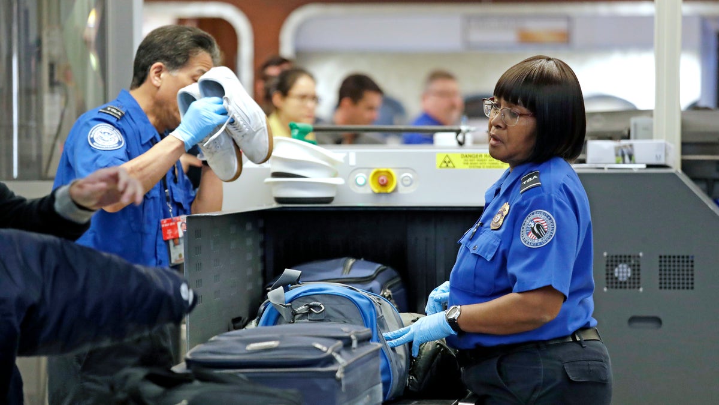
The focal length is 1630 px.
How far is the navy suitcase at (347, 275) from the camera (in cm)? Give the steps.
Opposite edges: (291, 267), (407, 301)
Real span: about 37.7 cm
Apparent span = sqrt((407 - 291)^2 + (301 - 267)^2) = 121 px
Depth = focal length * real span / apparent span = 1630 * 37.7 / 121 = 507.9 cm
